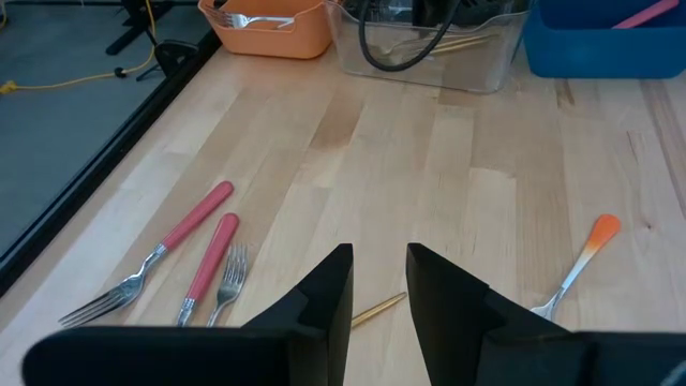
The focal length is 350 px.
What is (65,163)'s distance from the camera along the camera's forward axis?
5.921ft

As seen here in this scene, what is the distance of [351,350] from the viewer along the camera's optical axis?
0.910 feet

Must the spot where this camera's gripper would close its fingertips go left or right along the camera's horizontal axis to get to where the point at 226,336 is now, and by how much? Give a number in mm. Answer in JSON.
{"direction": "left", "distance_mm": 22}

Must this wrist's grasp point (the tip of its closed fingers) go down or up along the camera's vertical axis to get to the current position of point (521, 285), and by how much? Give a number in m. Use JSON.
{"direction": "down", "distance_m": 0.057}

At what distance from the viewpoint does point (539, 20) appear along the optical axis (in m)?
0.41

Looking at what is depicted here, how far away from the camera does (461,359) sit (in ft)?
0.22

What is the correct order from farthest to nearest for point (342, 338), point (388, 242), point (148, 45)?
point (148, 45) > point (388, 242) > point (342, 338)

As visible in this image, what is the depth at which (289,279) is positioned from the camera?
12.61 inches

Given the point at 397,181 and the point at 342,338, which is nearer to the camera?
the point at 342,338

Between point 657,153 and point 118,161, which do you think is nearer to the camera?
point 657,153

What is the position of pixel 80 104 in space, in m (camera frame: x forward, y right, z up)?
(2.129, -1.644, 0.569)

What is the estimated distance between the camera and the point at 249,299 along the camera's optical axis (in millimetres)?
313

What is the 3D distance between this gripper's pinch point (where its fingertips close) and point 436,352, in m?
0.04

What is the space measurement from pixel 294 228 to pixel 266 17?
1.283 feet

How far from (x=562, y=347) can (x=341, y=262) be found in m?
0.06

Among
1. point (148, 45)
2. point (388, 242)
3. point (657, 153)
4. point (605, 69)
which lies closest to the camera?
point (388, 242)

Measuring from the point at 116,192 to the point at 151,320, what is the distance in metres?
0.18

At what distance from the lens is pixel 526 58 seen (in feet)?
1.56

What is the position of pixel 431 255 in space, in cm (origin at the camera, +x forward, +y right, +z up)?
(9.6, 2.4, -1.6)

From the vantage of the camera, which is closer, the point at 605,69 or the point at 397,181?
the point at 397,181

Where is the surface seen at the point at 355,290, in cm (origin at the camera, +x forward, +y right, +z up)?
(30.7, 0.8, -8.3)

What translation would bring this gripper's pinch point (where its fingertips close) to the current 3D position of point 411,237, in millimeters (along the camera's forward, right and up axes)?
(222, 52, -20)

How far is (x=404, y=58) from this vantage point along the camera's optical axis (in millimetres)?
456

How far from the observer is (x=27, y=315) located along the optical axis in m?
0.33

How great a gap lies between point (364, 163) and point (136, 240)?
0.26m

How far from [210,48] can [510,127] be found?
1.581 feet

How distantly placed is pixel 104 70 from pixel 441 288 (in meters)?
2.96
